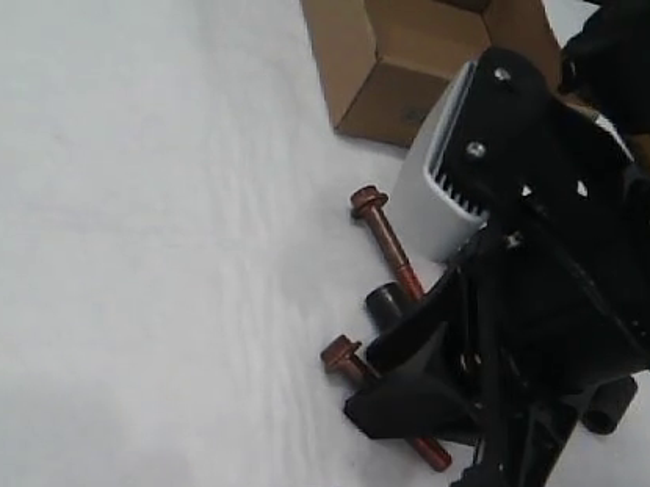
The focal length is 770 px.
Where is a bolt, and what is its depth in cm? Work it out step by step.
Pixel: (370, 199)
Edge pixels: (363, 188), (401, 287)
Span in pixels = √((401 − 363)² + (287 − 188)²) = 106 px
Actual span ≈ 5.7 cm
Depth = focal length × actual span ÷ span in pixels = 770 × 5.7 ÷ 106 = 41.4 cm
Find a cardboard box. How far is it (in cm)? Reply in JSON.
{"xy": [376, 97], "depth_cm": 41.4}
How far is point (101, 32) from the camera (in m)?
0.409
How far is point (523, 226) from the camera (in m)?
0.247
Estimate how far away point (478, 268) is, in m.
0.272
